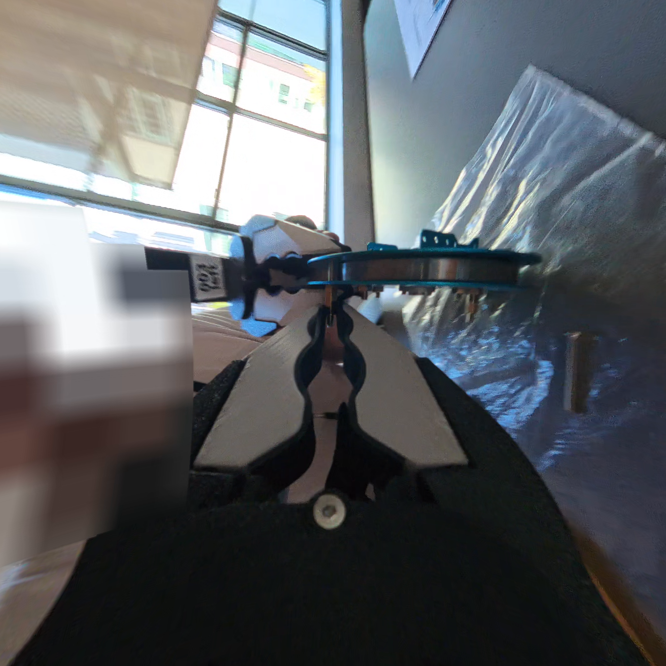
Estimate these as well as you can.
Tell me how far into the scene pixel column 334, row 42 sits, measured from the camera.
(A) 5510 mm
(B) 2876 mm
(B) 2876 mm
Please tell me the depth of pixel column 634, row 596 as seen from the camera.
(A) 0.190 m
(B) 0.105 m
(B) 0.105 m
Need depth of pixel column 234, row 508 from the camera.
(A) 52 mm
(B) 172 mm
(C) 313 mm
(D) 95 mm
(A) 52 mm
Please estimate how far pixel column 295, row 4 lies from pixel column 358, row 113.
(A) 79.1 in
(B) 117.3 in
(A) 79.1 in
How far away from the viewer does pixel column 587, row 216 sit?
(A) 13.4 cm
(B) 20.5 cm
(A) 13.4 cm
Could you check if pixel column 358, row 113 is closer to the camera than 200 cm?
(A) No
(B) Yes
(A) No
